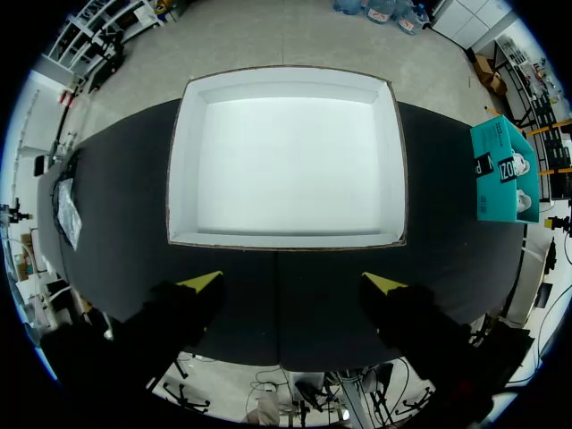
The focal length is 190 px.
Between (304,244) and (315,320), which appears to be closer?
(304,244)

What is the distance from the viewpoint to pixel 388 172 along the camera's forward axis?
1.002ft

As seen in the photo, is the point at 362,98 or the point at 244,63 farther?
the point at 244,63

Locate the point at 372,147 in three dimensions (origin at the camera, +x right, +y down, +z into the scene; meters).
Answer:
(0.169, -0.130, 0.345)

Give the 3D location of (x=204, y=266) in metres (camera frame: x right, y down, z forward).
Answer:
(-0.181, 0.119, 0.358)

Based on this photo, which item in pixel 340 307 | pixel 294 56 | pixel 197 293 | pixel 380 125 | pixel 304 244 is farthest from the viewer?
pixel 294 56

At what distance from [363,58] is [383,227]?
1.543 m

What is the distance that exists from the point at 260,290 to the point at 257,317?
70mm

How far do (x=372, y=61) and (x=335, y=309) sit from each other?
171.9cm

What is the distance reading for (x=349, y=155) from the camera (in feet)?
1.135

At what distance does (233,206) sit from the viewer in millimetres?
350

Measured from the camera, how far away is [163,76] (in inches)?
44.16

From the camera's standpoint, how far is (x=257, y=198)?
349mm

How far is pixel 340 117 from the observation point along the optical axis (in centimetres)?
34.4

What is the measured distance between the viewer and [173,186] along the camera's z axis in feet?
0.870

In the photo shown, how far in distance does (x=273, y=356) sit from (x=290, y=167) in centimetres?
44.2

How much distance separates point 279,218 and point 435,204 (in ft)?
1.196

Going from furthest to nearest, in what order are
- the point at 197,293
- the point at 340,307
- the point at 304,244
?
the point at 340,307 > the point at 304,244 > the point at 197,293

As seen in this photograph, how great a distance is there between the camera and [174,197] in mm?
270

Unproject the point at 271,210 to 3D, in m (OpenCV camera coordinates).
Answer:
(-0.034, 0.000, 0.349)

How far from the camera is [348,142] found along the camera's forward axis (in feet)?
1.133

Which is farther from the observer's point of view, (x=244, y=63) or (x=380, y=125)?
(x=244, y=63)

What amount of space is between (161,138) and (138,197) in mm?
162
